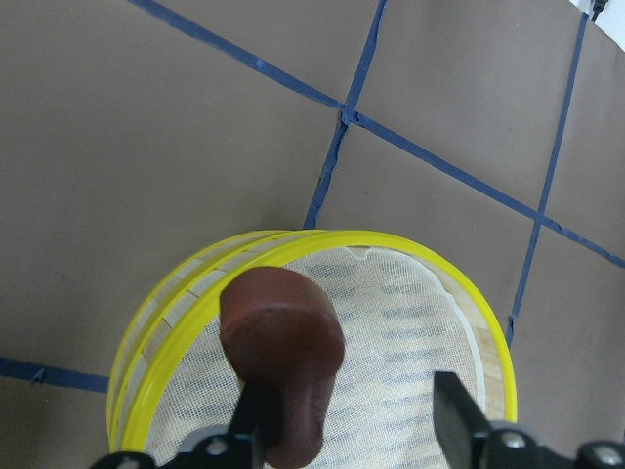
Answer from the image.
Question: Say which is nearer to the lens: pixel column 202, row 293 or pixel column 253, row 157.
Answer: Pixel column 202, row 293.

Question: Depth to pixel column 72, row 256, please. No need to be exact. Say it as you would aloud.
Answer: Twenty-eight centimetres.

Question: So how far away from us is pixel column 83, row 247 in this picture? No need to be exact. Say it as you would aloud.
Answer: Twenty-eight centimetres.

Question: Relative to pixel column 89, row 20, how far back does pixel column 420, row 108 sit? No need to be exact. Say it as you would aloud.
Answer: Twelve centimetres.

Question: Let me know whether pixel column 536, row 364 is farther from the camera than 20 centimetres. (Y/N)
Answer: Y.

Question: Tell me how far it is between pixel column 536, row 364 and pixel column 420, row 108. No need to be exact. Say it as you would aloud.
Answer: Twenty-nine centimetres.

